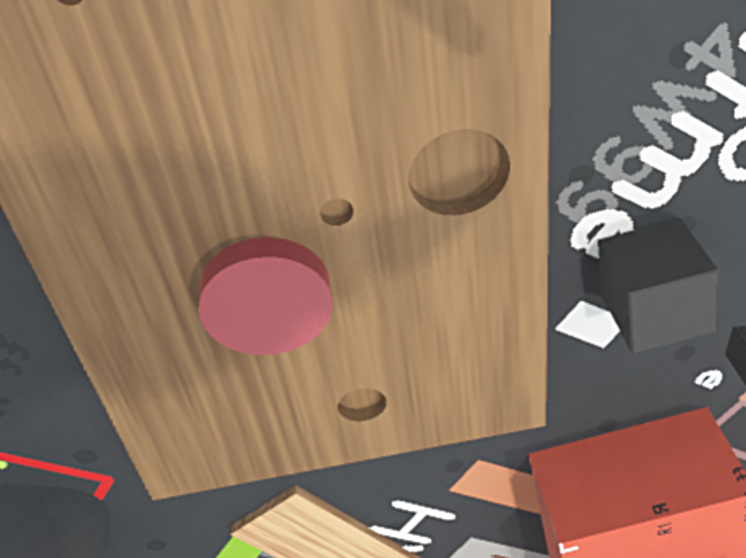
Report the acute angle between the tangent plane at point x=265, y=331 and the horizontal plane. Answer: about 0 deg
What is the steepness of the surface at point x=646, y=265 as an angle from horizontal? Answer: about 90 deg
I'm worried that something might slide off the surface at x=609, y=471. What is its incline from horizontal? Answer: about 90 deg
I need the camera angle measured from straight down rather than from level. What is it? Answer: about 42 deg
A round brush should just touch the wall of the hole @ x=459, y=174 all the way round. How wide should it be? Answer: about 2 centimetres
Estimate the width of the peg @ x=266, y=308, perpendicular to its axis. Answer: about 3 centimetres
